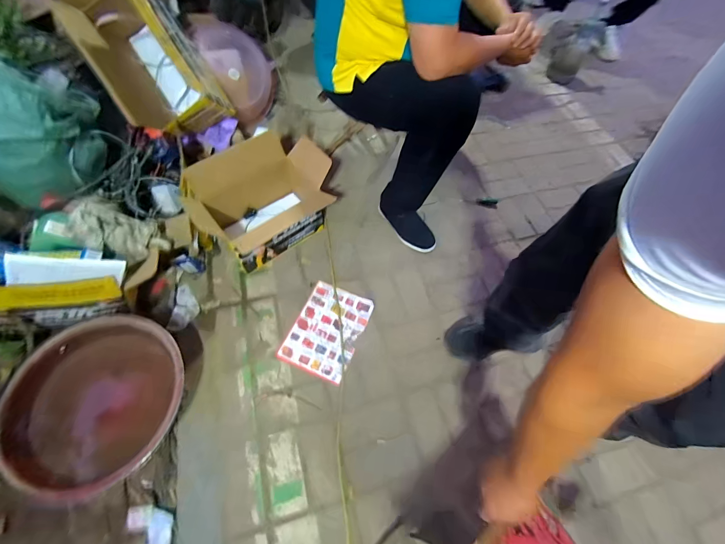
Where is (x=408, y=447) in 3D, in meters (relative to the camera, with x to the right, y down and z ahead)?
(0.121, 0.464, 0.855)

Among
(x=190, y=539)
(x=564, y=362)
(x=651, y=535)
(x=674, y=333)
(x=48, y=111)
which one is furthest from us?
(x=651, y=535)

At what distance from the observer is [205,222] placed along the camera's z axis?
2.910ft

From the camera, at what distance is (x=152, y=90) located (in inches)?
42.97

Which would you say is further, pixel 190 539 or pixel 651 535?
pixel 651 535

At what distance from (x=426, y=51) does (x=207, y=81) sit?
0.76 meters

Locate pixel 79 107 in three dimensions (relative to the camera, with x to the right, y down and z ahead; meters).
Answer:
(-0.668, -0.387, 0.761)

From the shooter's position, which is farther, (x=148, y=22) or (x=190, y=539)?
(x=148, y=22)

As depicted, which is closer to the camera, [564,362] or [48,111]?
[564,362]

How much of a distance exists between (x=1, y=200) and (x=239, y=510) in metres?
0.97

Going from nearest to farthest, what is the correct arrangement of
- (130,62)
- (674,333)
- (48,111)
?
(674,333) → (48,111) → (130,62)

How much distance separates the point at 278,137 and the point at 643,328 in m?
1.03

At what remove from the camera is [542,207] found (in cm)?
129.2

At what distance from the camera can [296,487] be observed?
800 millimetres

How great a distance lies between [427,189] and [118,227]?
0.88 metres

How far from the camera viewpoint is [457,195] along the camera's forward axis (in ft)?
4.22

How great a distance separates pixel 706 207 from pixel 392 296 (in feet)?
2.92

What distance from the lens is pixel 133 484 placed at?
2.578ft

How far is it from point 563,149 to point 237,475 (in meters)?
1.75

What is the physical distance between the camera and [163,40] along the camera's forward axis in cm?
91.2

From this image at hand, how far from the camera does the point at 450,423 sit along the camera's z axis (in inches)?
35.15

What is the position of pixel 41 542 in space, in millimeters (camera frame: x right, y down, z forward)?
(-751, 631, 754)

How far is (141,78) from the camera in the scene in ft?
3.52
